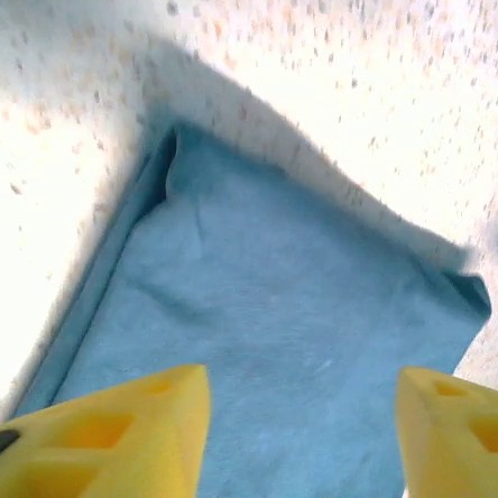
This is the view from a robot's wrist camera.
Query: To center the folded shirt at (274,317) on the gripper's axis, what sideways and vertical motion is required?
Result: It's 1.1 cm to the left and 3.8 cm down.
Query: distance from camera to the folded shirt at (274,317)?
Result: Its depth is about 17.3 cm.
